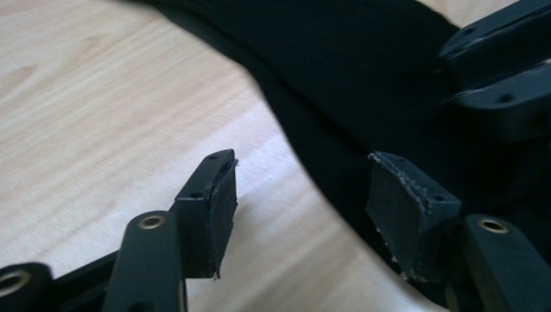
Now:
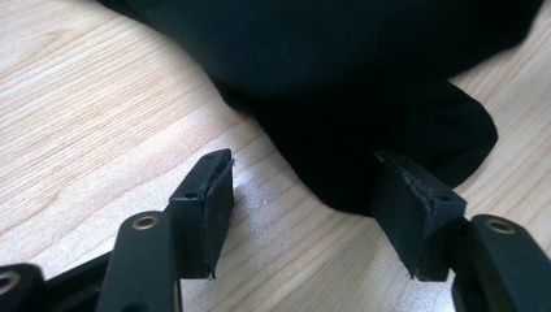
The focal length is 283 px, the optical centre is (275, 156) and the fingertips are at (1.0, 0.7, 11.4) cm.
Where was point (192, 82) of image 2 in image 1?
[232, 89]
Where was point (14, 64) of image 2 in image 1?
[57, 70]
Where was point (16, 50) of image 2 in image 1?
[57, 55]
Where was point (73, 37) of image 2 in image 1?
[111, 42]
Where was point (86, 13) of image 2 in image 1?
[122, 17]
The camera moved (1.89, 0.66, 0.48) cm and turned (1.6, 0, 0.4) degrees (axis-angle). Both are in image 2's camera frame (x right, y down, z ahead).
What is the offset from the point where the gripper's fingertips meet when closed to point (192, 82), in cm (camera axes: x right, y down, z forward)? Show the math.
In image 1: (232, 89)
Lens distortion: small
Without the rotation = (232, 89) rotated by (-1.6, 0, -0.4) degrees = (232, 98)
Disparity in x = 232 - 192 = 40 px
Pixels from centre = 232 - 275 = -43 px
Depth = (focal length × move right - pixels from centre × move ahead) / disparity = (283 × 1.89 - (-43) × 0.48) / 40 = (534.87 - (-20.64)) / 40 = 555.51 / 40 = 13.9 cm
Right of the camera = (x - centre x) × depth / focal length = (192 - 275) × 13.9 / 283 = -4.1 cm
Down from the camera = (y - centre y) × depth / focal length = (82 - 156) × 13.9 / 283 = -3.6 cm
From the fingertips = (right, down, depth) - fingertips = (-4.1, -3.6, 13.9) - (1.0, 0.7, 11.4) = (-5.1, -4.3, 2.5) cm
Would the fingertips close on that exact spot? no
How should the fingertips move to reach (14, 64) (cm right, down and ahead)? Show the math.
In image 1: (57, 70)
Lens distortion: small
Without the rotation = (57, 70) rotated by (-1.6, 0, -0.4) degrees = (58, 80)
Disparity in x = 58 - 14 = 44 px
Pixels from centre = 58 - 275 = -217 px
Depth = (focal length × move right - pixels from centre × move ahead) / disparity = (283 × 1.89 - (-217) × 0.48) / 44 = (534.87 - (-104.16)) / 44 = 639.03 / 44 = 14.5 cm
Right of the camera ≈ -13.5 cm
Down from the camera ≈ -4.8 cm
From the fingertips = (right, down, depth) - fingertips = (-13.5, -4.8, 14.5) - (1.0, 0.7, 11.4) = (-14.5, -5.5, 3.1) cm
Would the fingertips close on that exact spot? no
